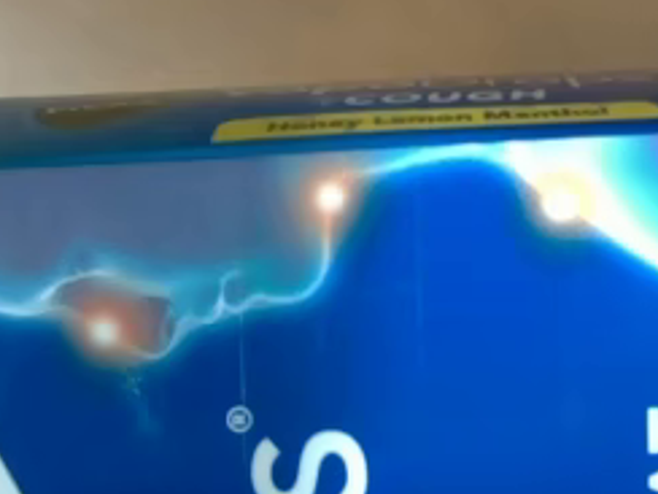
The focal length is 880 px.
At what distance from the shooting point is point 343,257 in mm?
59

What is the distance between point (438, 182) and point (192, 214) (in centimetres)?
1.6

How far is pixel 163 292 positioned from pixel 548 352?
0.027 metres

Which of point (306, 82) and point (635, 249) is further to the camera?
point (306, 82)

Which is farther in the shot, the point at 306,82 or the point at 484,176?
the point at 306,82

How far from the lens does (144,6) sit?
231 millimetres

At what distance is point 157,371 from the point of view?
0.204ft

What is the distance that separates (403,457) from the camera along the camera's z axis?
6.2cm

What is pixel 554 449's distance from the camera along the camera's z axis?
61mm

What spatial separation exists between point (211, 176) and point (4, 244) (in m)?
0.015

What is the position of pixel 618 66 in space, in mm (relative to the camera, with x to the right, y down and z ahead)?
(72, -45, 210)

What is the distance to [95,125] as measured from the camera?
7.0 cm

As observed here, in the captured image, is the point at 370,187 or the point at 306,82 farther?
the point at 306,82

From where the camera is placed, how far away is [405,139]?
0.057m

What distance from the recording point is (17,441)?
6.5 centimetres

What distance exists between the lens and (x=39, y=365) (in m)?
0.063

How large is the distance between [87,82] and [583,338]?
202 millimetres

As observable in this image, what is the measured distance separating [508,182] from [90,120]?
0.034m

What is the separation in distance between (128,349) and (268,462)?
1.3 centimetres

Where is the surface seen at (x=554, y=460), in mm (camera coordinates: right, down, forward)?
(16, 15, 61)

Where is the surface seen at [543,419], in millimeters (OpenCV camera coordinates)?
(15, 12, 60)
